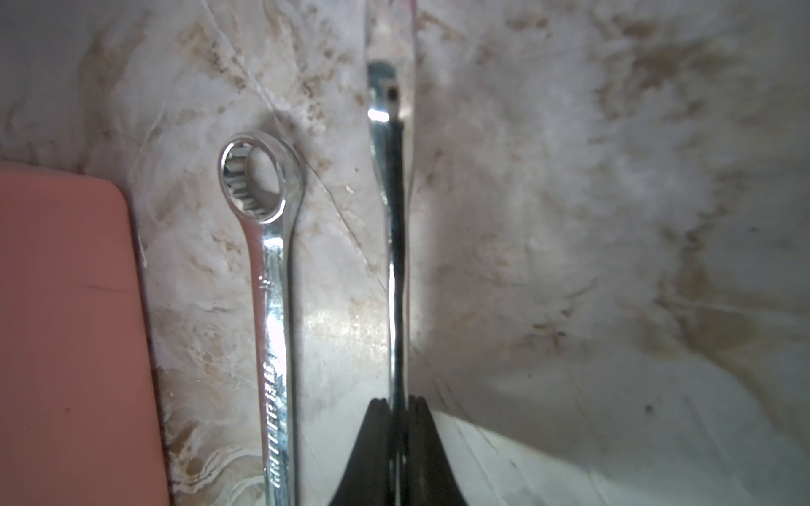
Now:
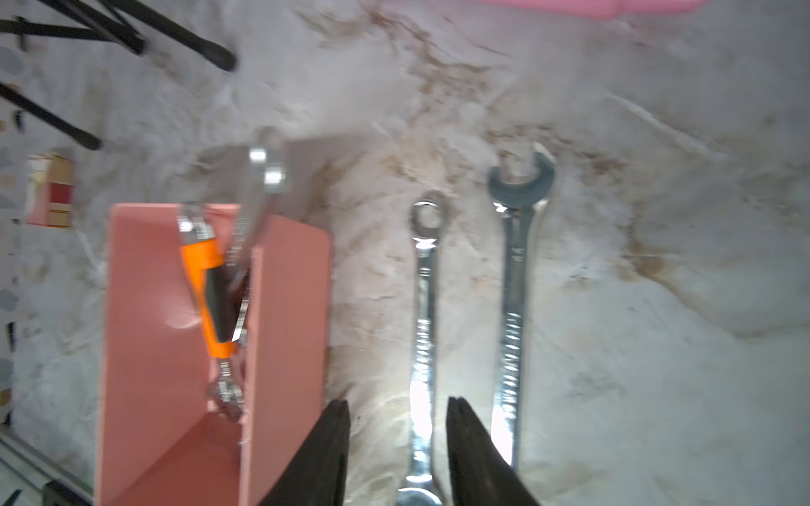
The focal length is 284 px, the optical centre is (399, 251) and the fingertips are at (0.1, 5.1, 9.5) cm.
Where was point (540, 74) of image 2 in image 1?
out of view
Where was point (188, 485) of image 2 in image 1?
out of view
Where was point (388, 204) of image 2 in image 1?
[202, 136]
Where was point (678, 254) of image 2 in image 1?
[796, 316]
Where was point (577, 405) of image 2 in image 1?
out of view
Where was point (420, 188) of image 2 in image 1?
[253, 104]
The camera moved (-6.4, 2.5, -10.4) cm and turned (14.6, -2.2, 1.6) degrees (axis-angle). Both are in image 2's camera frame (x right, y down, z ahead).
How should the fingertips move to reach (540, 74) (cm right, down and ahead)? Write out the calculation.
Same point in image 1: out of view, so can't triangulate
Depth: about 18.5 cm
Right of the camera: about 9.2 cm
Down from the camera: about -10.8 cm
Offset = (right, down, depth) - fingertips = (9.2, -10.8, 18.5) - (0.1, 5.1, 9.5) = (9.1, -15.9, 9.0) cm
Is that point where the fingertips would close? no
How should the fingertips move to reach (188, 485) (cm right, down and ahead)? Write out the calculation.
Same point in image 1: out of view, so can't triangulate
Depth: about 23.9 cm
Right of the camera: about -17.8 cm
Down from the camera: about 18.4 cm
Offset = (right, down, depth) - fingertips = (-17.8, 18.4, 23.9) - (0.1, 5.1, 9.5) = (-17.9, 13.3, 14.4) cm
Is that point where the fingertips would close? no
